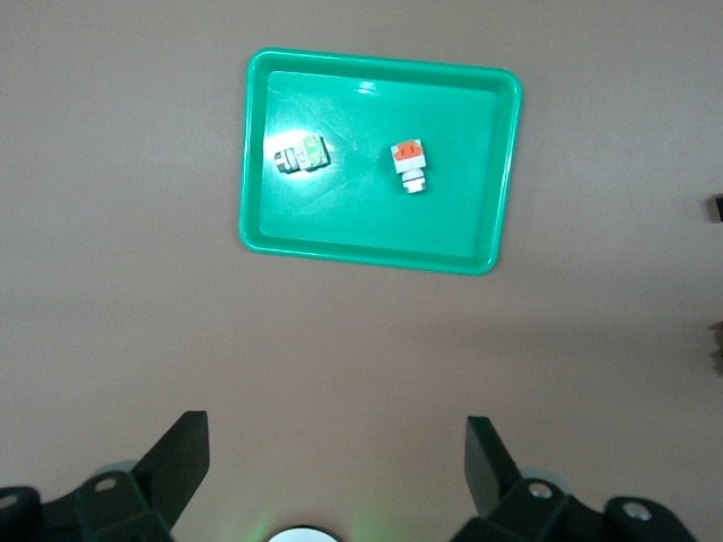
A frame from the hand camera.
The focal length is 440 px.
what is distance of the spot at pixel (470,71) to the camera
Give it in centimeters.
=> approximately 53 centimeters
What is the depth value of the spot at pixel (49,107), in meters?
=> approximately 0.57 meters
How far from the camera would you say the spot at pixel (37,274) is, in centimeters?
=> approximately 62 centimeters
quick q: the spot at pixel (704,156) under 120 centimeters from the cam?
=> yep
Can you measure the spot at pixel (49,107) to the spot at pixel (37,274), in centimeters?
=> approximately 23 centimeters
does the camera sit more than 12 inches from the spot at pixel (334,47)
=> yep
